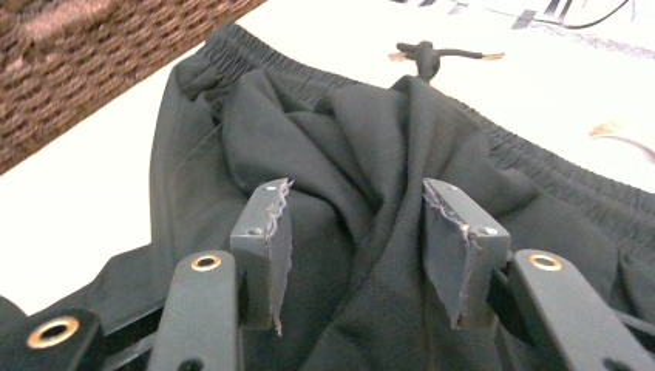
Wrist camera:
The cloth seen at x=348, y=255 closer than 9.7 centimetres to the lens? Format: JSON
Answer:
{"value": false}
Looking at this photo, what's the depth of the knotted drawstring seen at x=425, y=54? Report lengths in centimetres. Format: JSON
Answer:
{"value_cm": 27.7}
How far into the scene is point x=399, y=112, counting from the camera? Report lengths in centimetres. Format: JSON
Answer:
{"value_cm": 16.8}
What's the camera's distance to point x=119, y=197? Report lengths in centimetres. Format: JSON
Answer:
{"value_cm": 24.8}
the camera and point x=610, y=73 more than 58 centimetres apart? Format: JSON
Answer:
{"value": false}
